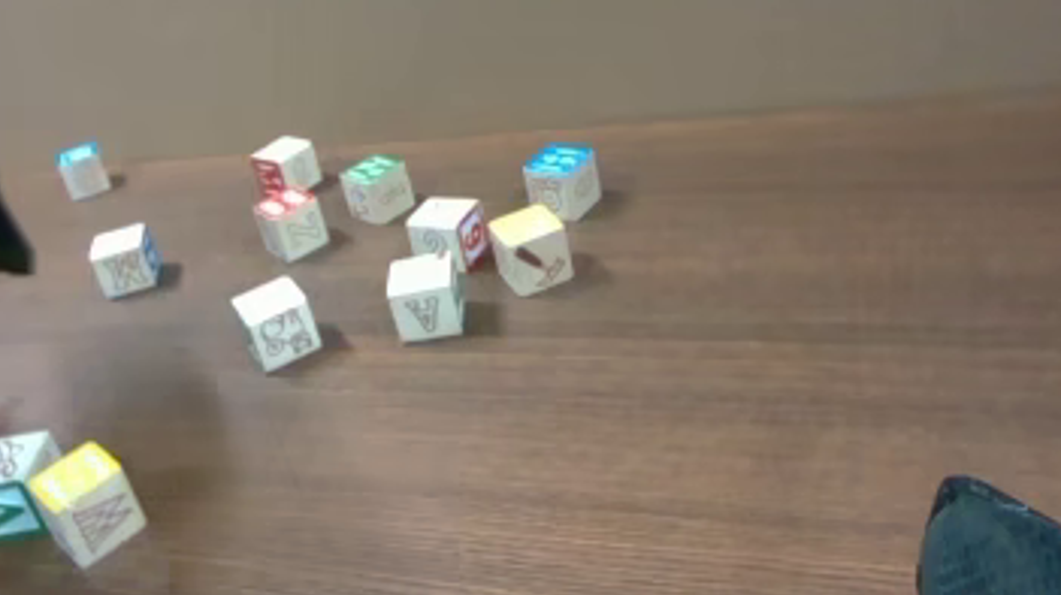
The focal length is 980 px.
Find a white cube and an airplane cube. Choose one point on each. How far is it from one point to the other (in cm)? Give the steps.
White cube: pixel (273, 312), depth ~ 45.6 cm
Airplane cube: pixel (421, 276), depth ~ 45.6 cm
Difference in the image plane ~ 7.1 cm
Depth difference = 45.6 - 45.6 = 0.0 cm
Total distance = sqrt(difference in the image plane**2 + depth difference**2) = sqrt(7.1**2 + 0.0**2) = 7.1 cm
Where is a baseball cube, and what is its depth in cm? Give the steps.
Location: (530, 231)
Edges: (520, 213), (544, 288)
Span in pixels = sqrt((544 - 520)**2 + (288 - 213)**2) = 79 px
True span ~ 3.8 cm
Distance from the camera = focal length * true span / span in pixels = 980 * 3.8 / 79 = 47.1 cm
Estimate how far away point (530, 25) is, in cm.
62.8
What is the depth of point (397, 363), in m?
0.446
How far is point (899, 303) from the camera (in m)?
0.405
